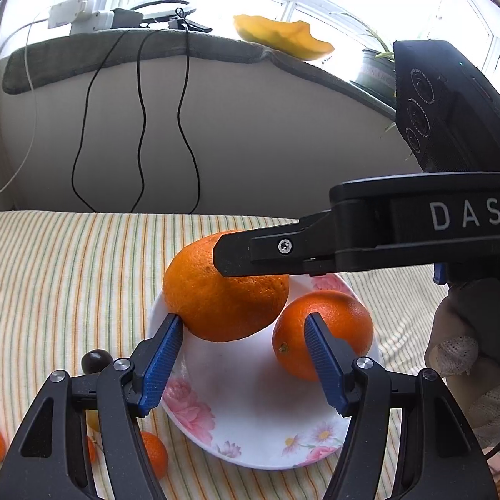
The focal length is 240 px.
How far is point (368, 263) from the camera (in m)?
0.052
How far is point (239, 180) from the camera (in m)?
0.423
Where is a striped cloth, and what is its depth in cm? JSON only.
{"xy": [68, 309], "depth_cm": 14.6}
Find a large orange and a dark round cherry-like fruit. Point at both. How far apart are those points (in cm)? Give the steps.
Large orange: pixel (218, 308), depth ≈ 10.5 cm
Dark round cherry-like fruit: pixel (96, 360), depth ≈ 11.8 cm
Difference in the image plane ≈ 9.2 cm
Depth difference = 11.8 - 10.5 = 1.3 cm
Straight-line distance = √(difference in the image plane² + depth difference²) = √(9.2² + 1.3²) = 9.3 cm
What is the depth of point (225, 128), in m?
0.332
